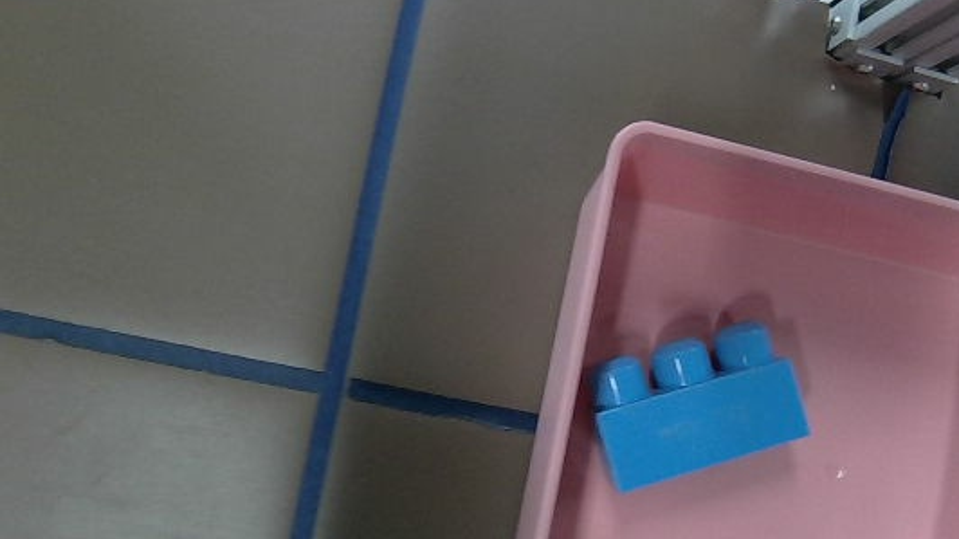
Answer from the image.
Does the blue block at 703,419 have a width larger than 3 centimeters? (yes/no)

yes

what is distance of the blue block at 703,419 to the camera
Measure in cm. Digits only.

37.6

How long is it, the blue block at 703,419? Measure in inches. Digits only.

3.7

